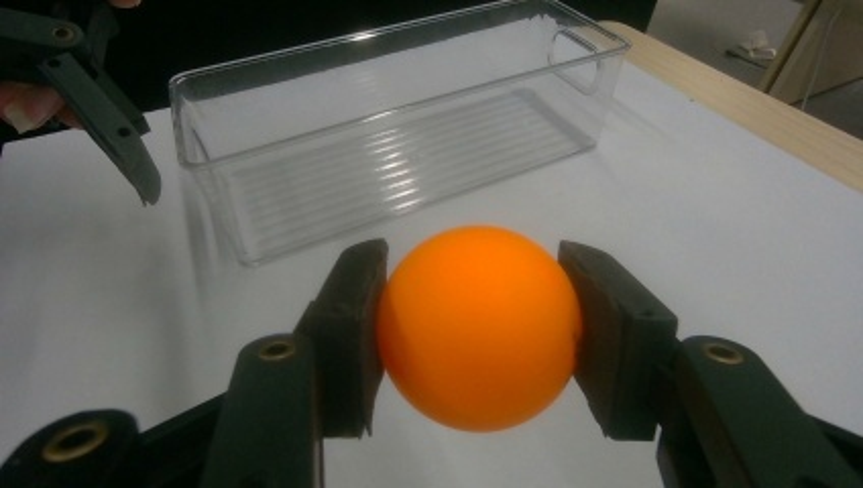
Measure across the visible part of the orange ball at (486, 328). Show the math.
True size: about 3.5 cm
Edge pixels: (377, 328), (581, 328)
Apparent size = 581 - 377 = 204 px
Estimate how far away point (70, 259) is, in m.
0.259
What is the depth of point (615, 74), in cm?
27.0
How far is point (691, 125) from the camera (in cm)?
33.2
